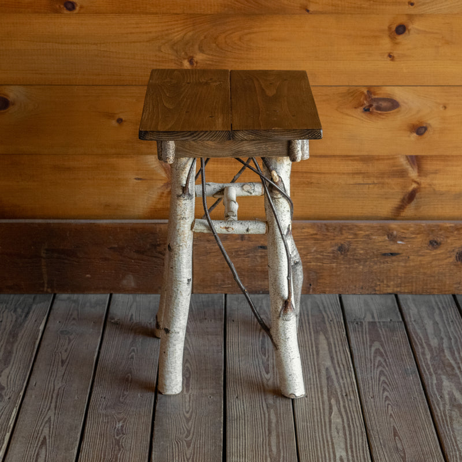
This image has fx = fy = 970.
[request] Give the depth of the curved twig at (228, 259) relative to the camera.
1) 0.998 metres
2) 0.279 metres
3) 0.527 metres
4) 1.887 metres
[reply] 4) 1.887 metres
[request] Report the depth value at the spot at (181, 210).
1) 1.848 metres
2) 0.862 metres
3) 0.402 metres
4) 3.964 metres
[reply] 1) 1.848 metres
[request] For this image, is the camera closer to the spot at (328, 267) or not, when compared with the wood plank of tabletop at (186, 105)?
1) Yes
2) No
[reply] 2) No
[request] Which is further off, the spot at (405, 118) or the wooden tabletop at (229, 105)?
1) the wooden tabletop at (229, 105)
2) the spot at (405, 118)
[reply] 2) the spot at (405, 118)
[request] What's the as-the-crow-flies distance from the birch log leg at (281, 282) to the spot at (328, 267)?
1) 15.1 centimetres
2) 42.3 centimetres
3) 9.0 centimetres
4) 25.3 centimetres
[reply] 2) 42.3 centimetres
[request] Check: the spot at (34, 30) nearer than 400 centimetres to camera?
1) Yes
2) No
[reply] 1) Yes
